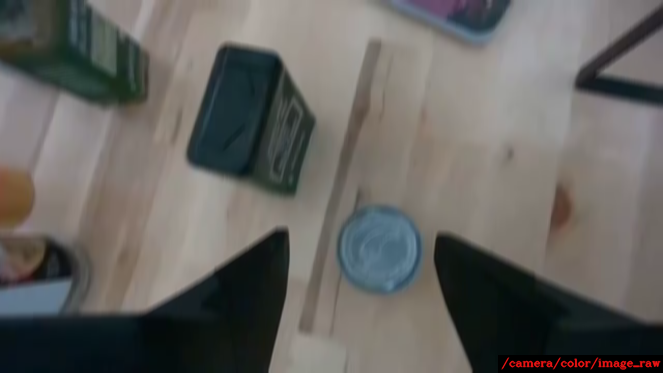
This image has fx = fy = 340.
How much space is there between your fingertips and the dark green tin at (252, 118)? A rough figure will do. 7 cm
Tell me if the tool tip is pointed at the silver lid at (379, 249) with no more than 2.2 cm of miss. No
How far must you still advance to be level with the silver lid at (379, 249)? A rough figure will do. 8 cm
